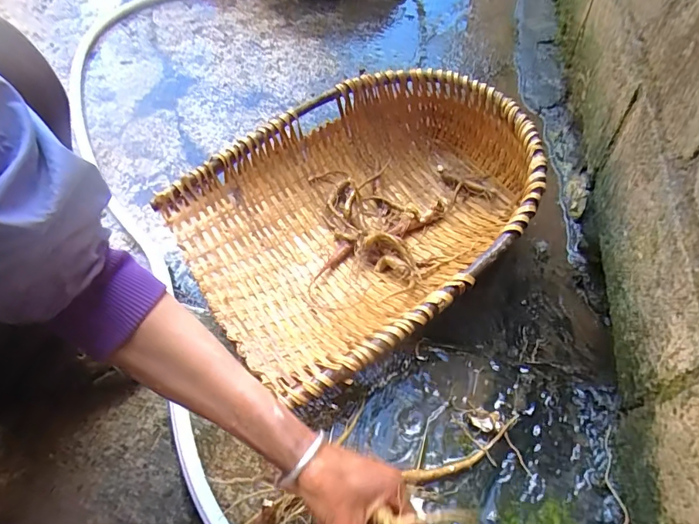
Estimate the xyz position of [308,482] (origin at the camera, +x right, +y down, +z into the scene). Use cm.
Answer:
(-3.2, 17.3, 34.2)

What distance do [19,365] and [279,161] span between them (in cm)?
49.1

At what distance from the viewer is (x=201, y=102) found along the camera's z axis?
1.03 metres

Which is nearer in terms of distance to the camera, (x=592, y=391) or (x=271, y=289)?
(x=592, y=391)

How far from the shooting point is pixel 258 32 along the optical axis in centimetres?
123.6

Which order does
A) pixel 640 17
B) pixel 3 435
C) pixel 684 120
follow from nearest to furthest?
1. pixel 684 120
2. pixel 3 435
3. pixel 640 17

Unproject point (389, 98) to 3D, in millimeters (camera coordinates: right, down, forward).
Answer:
(76, -311, 840)

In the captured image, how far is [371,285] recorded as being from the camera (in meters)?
0.70

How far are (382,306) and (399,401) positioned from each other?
0.439 ft

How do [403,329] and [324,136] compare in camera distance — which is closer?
[403,329]

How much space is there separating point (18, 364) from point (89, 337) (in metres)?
0.32

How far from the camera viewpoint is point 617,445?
0.51 meters

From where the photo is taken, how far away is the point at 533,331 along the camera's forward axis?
71.5cm

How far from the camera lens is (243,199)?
77.3 centimetres

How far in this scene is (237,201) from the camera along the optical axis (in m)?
0.76

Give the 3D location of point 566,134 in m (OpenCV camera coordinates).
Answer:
(0.455, -0.267, 0.926)

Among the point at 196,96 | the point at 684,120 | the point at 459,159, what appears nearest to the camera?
the point at 684,120

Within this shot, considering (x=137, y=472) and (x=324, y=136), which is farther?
(x=324, y=136)

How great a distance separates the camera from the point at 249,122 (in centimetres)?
99.1

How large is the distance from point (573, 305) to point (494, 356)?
0.22 m

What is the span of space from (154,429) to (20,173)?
40.1cm

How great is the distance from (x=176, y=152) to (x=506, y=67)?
83.3 cm

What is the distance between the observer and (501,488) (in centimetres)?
51.5
